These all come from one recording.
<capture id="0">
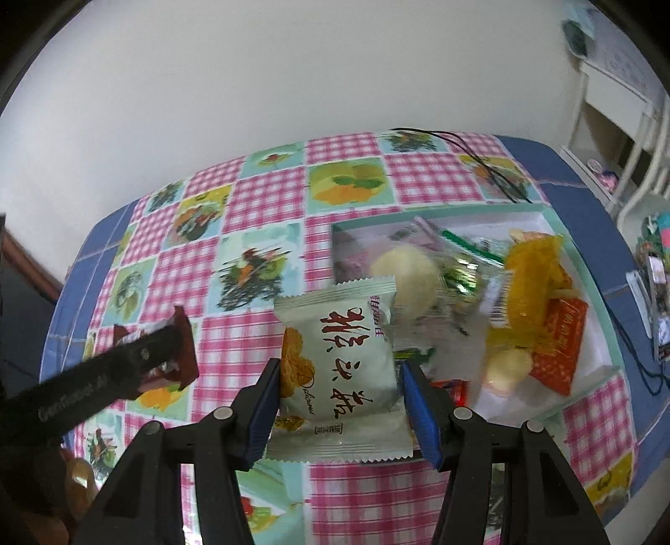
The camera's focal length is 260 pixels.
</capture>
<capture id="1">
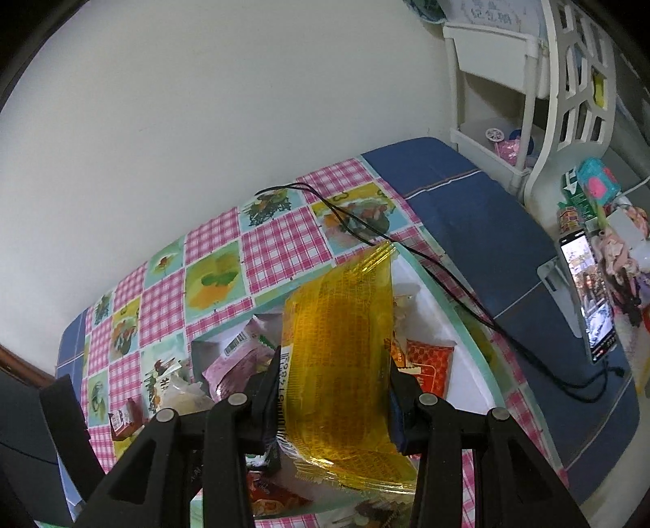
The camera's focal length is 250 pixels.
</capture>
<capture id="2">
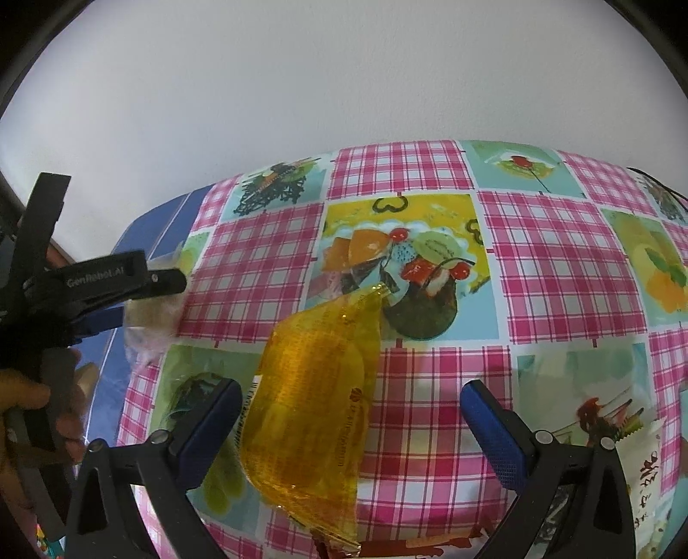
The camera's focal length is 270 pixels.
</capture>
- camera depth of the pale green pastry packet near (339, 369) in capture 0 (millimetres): 107
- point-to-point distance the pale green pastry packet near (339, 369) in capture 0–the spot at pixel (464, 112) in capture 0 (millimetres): 526
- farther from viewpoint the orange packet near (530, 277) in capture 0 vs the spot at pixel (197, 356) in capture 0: spot at pixel (197, 356) in capture 0
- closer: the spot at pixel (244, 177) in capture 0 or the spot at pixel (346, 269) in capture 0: spot at pixel (346, 269) in capture 0
